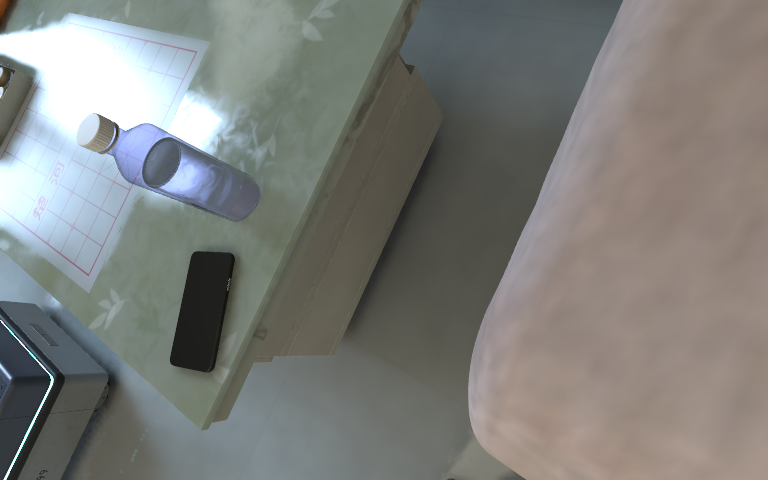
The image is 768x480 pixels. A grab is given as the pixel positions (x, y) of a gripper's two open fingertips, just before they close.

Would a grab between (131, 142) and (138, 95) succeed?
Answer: No

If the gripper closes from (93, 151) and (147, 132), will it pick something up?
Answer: Yes

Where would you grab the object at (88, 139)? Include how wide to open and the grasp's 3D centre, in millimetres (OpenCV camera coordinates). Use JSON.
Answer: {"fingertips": [[107, 168], [131, 118]], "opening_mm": 55, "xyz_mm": [-261, -95, 428]}

